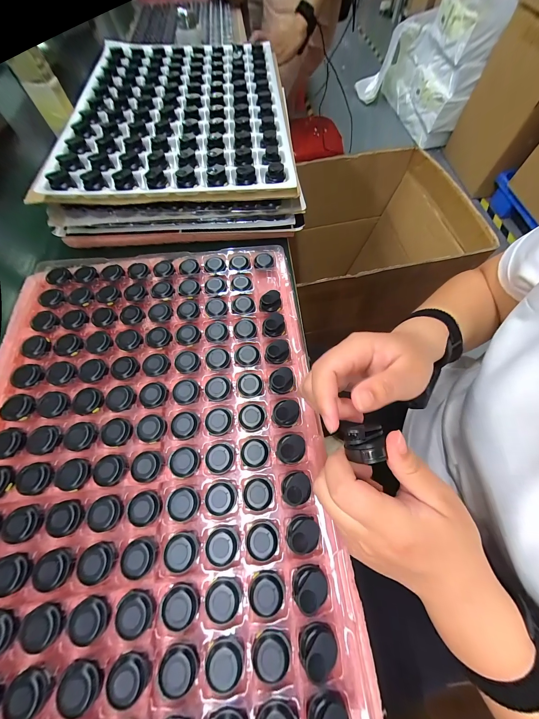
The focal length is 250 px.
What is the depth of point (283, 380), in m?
0.274
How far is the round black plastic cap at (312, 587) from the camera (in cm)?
20.3
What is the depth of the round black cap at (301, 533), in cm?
21.9
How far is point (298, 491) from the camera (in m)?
0.230
